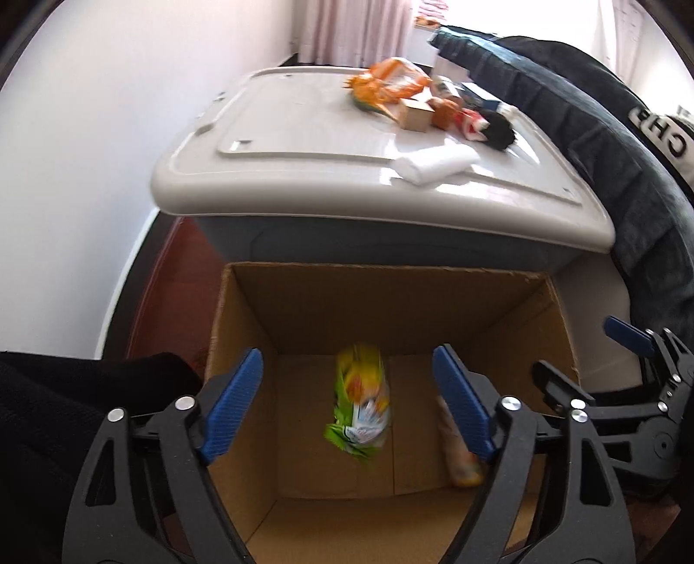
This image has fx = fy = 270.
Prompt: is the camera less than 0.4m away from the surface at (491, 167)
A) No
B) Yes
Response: B

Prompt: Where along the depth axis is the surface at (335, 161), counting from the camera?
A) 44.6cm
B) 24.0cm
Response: B

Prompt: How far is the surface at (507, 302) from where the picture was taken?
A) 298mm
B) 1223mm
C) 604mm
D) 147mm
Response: A

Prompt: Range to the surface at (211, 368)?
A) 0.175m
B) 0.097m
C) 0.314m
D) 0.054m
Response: A

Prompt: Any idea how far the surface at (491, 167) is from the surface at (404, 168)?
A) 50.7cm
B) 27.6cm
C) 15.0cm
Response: C

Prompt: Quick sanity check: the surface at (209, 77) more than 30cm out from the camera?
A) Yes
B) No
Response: A

